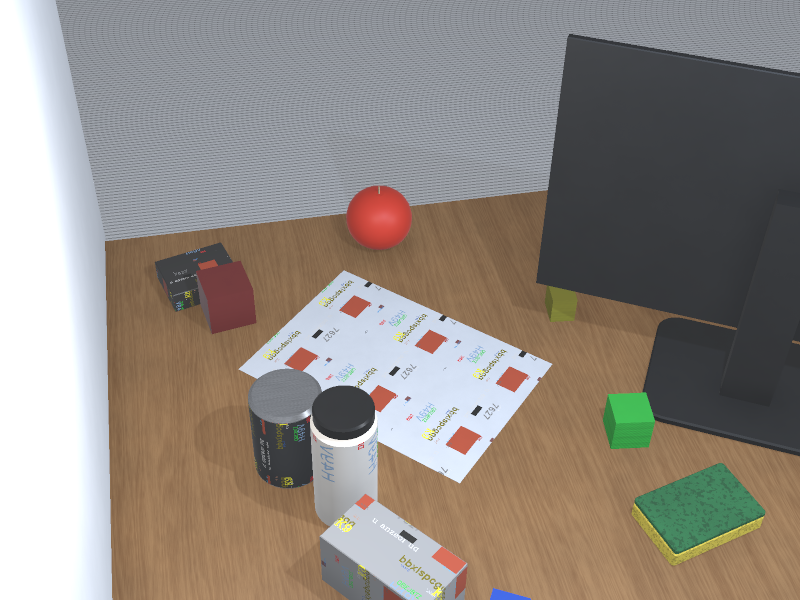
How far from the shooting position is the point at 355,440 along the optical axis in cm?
104.1

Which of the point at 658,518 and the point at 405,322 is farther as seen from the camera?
the point at 405,322

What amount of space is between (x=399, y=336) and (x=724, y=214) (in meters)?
0.407

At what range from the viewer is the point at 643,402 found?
3.966 ft

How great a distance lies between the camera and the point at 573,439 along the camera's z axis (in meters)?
1.224

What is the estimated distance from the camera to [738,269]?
1.176m

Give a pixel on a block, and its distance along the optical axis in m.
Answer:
(628, 420), 1.190 m

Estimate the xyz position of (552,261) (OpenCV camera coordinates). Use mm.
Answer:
(169, -43, 1249)

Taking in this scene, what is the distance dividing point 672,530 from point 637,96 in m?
0.425

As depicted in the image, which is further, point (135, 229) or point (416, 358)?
point (135, 229)

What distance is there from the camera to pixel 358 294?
1.392 m

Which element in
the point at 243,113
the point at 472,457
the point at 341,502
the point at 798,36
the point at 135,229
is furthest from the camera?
the point at 798,36

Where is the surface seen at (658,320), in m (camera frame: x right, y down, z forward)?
(0.314, 0.025, 1.365)

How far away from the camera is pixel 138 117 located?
2763 mm

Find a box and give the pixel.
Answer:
(184, 273)

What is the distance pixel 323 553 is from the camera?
1054 mm

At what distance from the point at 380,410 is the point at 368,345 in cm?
10.4

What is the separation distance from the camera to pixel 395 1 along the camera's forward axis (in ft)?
10.568

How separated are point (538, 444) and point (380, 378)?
0.197m
